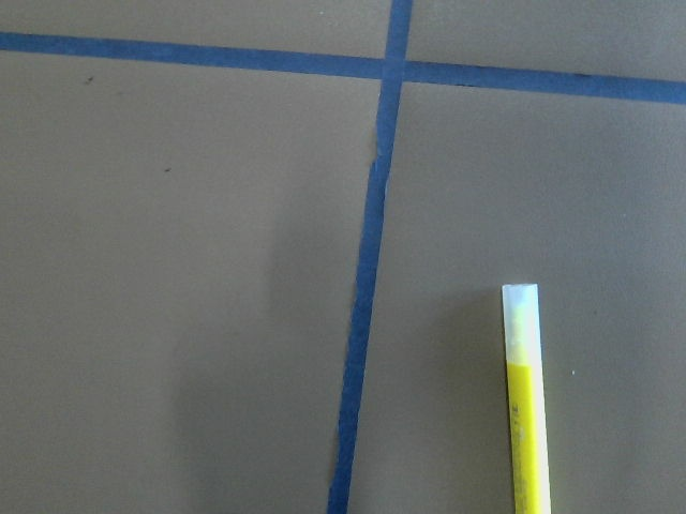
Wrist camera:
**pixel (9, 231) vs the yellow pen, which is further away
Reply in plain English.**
pixel (9, 231)

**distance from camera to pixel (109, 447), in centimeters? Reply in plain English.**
It's roughly 26.2cm from the lens.

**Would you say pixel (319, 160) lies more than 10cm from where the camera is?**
Yes.

